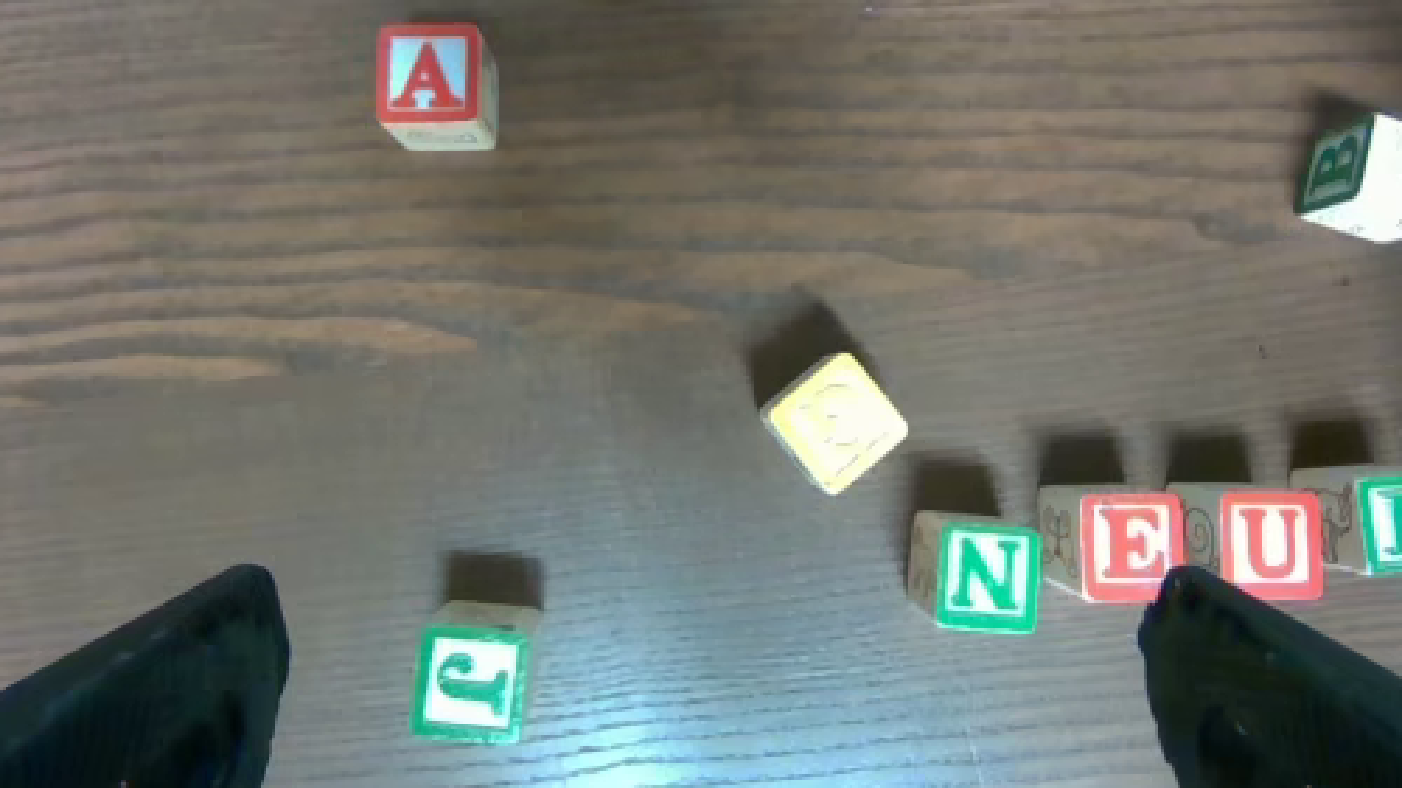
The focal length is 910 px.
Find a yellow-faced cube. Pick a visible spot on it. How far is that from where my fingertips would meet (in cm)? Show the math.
Where the fingertips would meet: pixel (699, 620), depth ≈ 9.5 cm
Yellow-faced cube: pixel (834, 422), depth ≈ 26.0 cm
Ahead = object depth - fingertip depth = 26.0 - 9.5 = 16.5 cm
Right of the fingertips ≈ 3.7 cm
Down from the fingertips ≈ 0.2 cm
Total distance = √(ahead² + right² + down²) = √(16.5² + 3.7² + 0.2²) = 16.9 cm
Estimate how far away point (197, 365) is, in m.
0.28
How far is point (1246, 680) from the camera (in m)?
0.07
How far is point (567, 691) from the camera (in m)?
0.28
